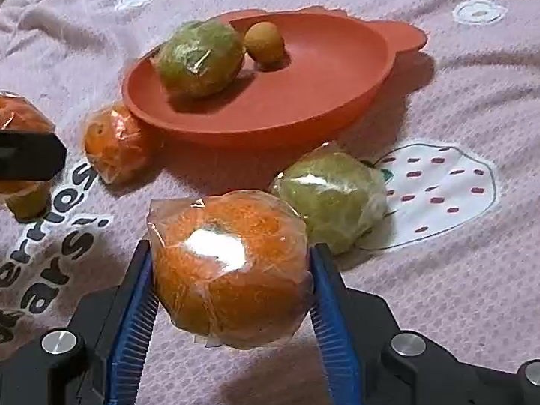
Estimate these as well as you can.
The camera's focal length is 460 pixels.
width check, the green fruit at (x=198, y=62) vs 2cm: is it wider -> yep
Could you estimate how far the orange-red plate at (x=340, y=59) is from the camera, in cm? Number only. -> 25.4
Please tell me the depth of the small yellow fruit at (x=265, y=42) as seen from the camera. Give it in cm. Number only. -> 27.5
